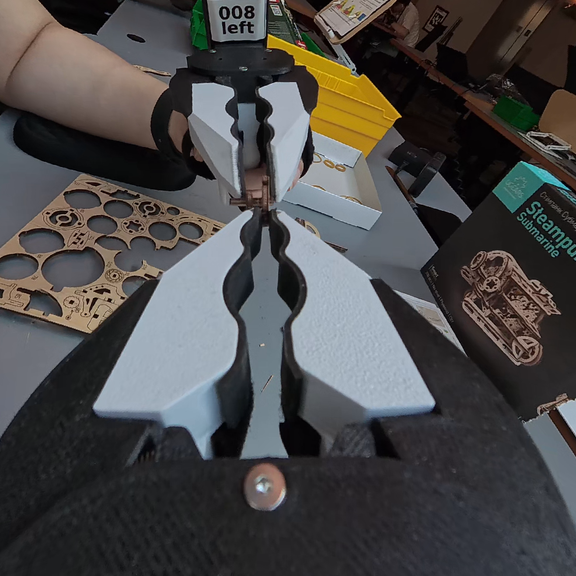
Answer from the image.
The spot at 249,141 is how far from the camera? No need to be exact. Reply in plain English.
Estimated at 23 centimetres.
The kit box at 546,281 to the spot at 249,141, how far? No need to be exact. Reply in plain English.
The distance is about 29 centimetres.
Looking at this photo, would you say the kit box at 546,281 is nearer to the camera than the cut plywood sheet at 78,258?
no
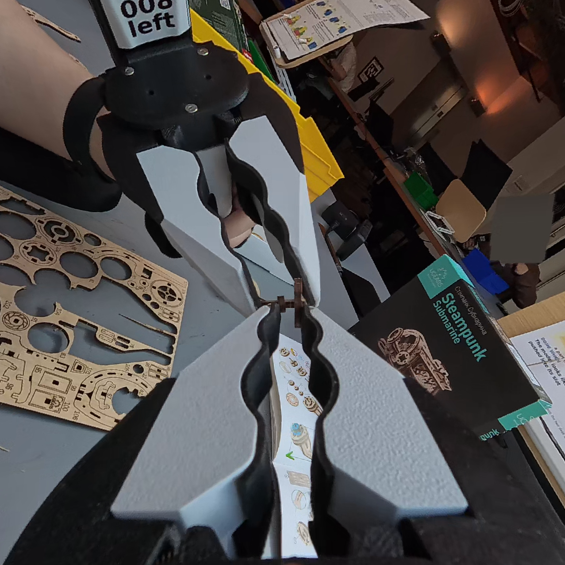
The dark kit box at 451,355 is how far from the camera? No need to be exact. Reply in plain English.
Estimated at 36 centimetres.
The assembly at 290,304 to the spot at 101,117, how far? No need to be exact. Reply in plain English.
The distance is about 13 centimetres.
Looking at this photo, would you say the assembly at 290,304 is nearer to the camera than the laser-cut plywood parts sheet at 9,305?
yes
